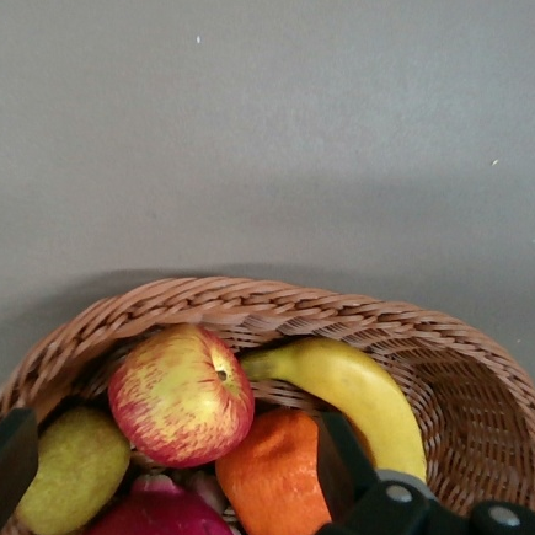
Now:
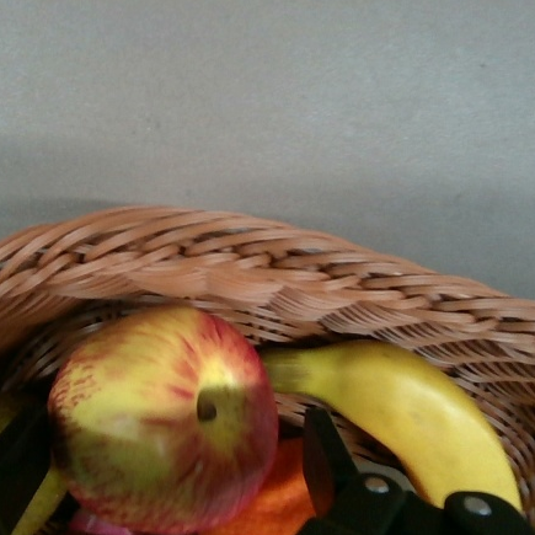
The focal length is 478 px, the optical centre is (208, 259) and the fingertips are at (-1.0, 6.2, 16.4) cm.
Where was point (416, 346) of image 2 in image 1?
[341, 336]
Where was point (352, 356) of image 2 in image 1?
[301, 349]
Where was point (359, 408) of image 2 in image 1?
[310, 382]
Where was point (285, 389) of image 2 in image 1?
[262, 377]
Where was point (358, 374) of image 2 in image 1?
[307, 360]
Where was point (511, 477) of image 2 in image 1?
[409, 411]
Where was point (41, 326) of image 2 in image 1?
[93, 361]
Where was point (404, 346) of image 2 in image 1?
[333, 337]
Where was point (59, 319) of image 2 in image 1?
[104, 354]
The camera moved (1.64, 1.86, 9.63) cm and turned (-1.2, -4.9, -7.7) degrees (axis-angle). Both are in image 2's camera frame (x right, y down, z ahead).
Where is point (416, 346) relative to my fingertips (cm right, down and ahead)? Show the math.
In image 1: (341, 336)
Lens distortion: small
With the camera's turn undone = (341, 336) rotated by (1.2, 4.9, 7.7) degrees = (374, 348)
Shift in x = 374 − 416 = -42 px
Pixels from centre = 374 − 208 = 166 px
Depth = (focal length × move right − pixels from centre × move ahead) ÷ shift = (478 × 1.64 − 166 × 9.63) ÷ (-42) = (783.92 − 1598.58) ÷ (-42) = -814.66 ÷ (-42) = 19.4 cm
Right of the camera = (x − centre x) × depth ÷ focal length = (416 − 208) × 19.4 ÷ 478 = 8.4 cm
Down from the camera = (y − centre y) × depth ÷ focal length = (346 − 259) × 19.4 ÷ 478 = 3.5 cm
Offset = (right, down, depth) − fingertips = (8.4, 3.5, 19.4) − (-1.0, 6.2, 16.4) = (9.4, -2.7, 3.0) cm
Between the fingers? no
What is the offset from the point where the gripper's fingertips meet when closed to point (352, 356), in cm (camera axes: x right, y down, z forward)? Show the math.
In image 1: (301, 349)
Lens distortion: small
With the camera's turn undone = (301, 349) rotated by (1.2, 4.9, 7.7) degrees = (331, 355)
Shift in x = 331 − 352 = -21 px
Pixels from centre = 331 − 208 = 123 px
Depth = (focal length × move right − pixels from centre × move ahead) ÷ shift = (478 × 1.64 − 123 × 9.63) ÷ (-21) = (783.92 − 1184.49) ÷ (-21) = -400.57 ÷ (-21) = 19.1 cm
Right of the camera = (x − centre x) × depth ÷ focal length = (352 − 208) × 19.1 ÷ 478 = 5.8 cm
Down from the camera = (y − centre y) × depth ÷ focal length = (356 − 259) × 19.1 ÷ 478 = 3.9 cm
Offset = (right, down, depth) − fingertips = (5.8, 3.9, 19.1) − (-1.0, 6.2, 16.4) = (6.8, -2.3, 2.7) cm
Between the fingers? no
